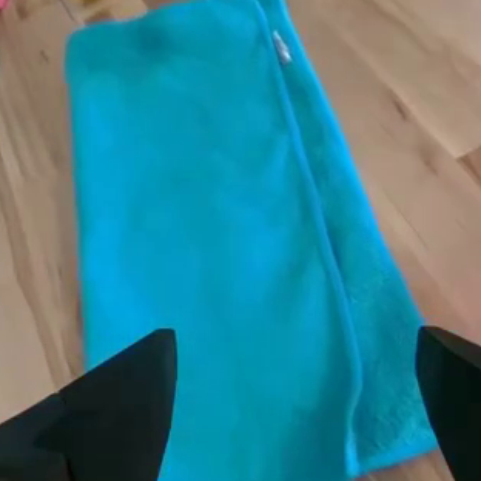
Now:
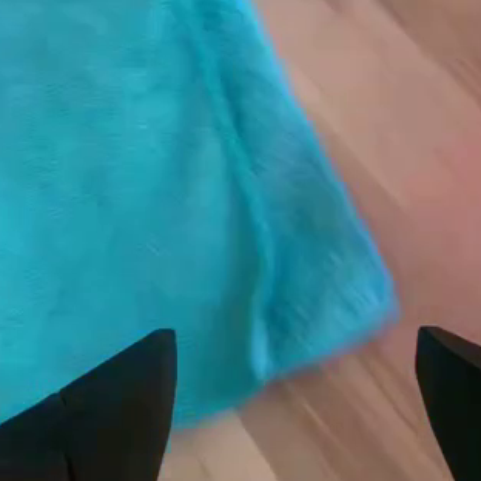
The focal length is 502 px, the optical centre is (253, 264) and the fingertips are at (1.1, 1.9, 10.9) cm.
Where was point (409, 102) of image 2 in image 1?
out of view
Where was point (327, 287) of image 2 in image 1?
[405, 403]
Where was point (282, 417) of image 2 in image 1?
out of view
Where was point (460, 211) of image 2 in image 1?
out of view
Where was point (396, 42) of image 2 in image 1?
[480, 202]
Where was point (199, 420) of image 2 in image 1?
out of view
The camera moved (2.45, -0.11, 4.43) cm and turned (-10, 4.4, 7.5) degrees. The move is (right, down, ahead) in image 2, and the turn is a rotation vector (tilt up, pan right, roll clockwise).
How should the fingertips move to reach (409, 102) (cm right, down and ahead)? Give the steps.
Same point in image 1: out of view, so can't triangulate
Depth by eye ~ 17.9 cm
Right of the camera = (x - centre x) * depth / focal length = (409 - 253) * 17.9 / 502 = 5.6 cm
Down from the camera = (y - centre y) * depth / focal length = (102 - 264) * 17.9 / 502 = -5.8 cm
From the fingertips = (right, down, depth) - fingertips = (5.6, -5.8, 17.9) - (1.1, 1.9, 10.9) = (4.5, -7.7, 7.0) cm
Is that point where the fingertips would close? no
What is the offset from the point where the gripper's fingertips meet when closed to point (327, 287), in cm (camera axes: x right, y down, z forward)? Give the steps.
Same point in image 1: (405, 403)
Lens distortion: small
Corrected for the turn = (405, 403) rotated by (10, -4.4, -7.5) degrees = (370, 293)
Parallax in x = 370 - 327 = 43 px
Pixels from centre = 370 - 253 = 117 px
Depth = (focal length * move right - pixels from centre * move ahead) / parallax = (502 * 2.45 - 117 * 4.43) / 43 = (1229.9 - 518.31) / 43 = 711.59 / 43 = 16.5 cm
Right of the camera = (x - centre x) * depth / focal length = (327 - 253) * 16.5 / 502 = 2.4 cm
Down from the camera = (y - centre y) * depth / focal length = (287 - 264) * 16.5 / 502 = 0.8 cm
From the fingertips = (right, down, depth) - fingertips = (2.4, 0.8, 16.5) - (1.1, 1.9, 10.9) = (1.3, -1.1, 5.6) cm
Is that point where the fingertips would close? no
